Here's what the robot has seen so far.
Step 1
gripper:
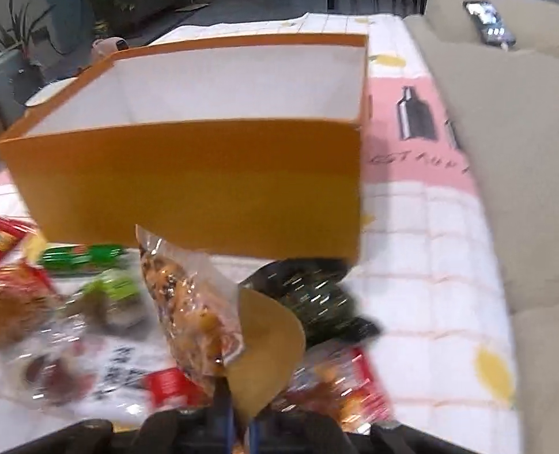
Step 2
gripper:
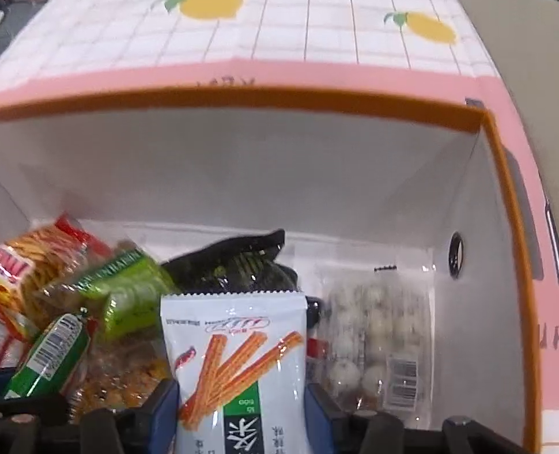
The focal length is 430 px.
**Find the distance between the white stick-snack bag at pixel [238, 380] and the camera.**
Approximately 5.4 inches.

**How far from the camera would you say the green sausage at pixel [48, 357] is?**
Depth: 6.4 inches.

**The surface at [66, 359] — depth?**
The surface at [66, 359] sits about 6.6 inches away.

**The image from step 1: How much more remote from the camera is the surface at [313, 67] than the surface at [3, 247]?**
By about 9.5 inches.

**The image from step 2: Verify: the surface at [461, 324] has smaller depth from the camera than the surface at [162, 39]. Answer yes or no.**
yes

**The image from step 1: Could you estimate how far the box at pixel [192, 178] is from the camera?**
Around 11.3 inches.

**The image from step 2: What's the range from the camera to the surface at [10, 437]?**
Somewhere near 2.7 inches.

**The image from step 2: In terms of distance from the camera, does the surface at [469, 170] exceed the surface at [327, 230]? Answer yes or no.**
no

